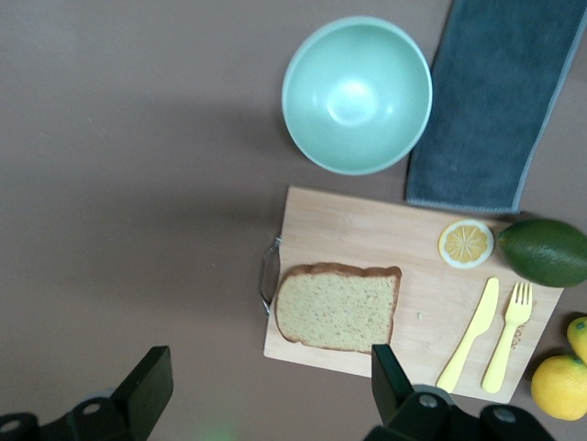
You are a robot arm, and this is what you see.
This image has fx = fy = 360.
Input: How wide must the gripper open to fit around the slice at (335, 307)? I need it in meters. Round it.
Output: 0.14 m
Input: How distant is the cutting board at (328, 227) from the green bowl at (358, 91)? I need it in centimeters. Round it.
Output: 15 cm
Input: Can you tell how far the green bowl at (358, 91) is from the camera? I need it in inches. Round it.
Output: 14 in
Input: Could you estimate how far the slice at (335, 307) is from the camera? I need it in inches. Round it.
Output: 17 in
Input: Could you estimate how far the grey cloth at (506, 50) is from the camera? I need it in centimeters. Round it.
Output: 33 cm
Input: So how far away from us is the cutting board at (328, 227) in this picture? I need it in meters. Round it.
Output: 0.41 m
